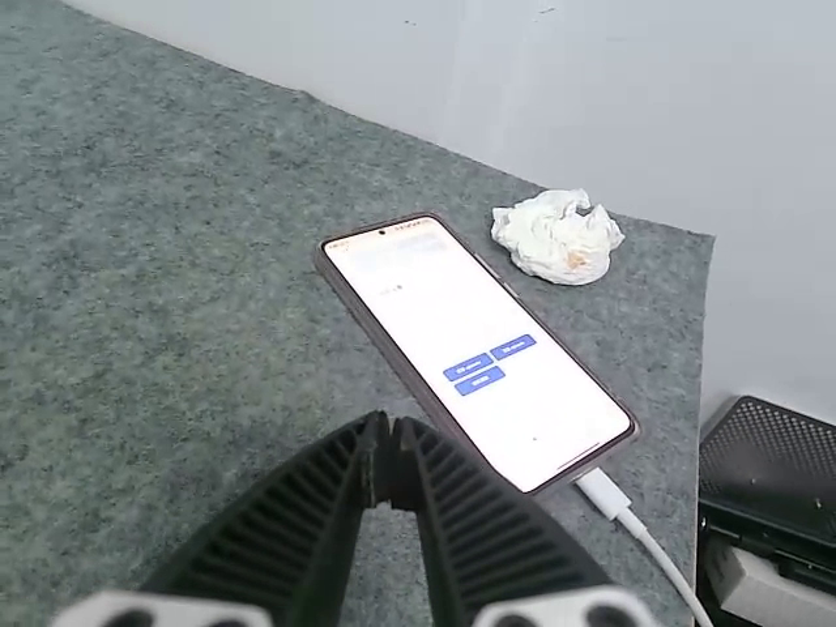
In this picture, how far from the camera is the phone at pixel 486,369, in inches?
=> 9.9 inches
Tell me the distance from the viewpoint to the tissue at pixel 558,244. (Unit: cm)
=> 31.6 centimetres
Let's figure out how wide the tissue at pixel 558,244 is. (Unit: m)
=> 0.075 metres
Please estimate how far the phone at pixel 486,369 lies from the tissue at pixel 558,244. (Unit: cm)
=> 9.9 centimetres
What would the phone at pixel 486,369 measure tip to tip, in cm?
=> 15.3 centimetres
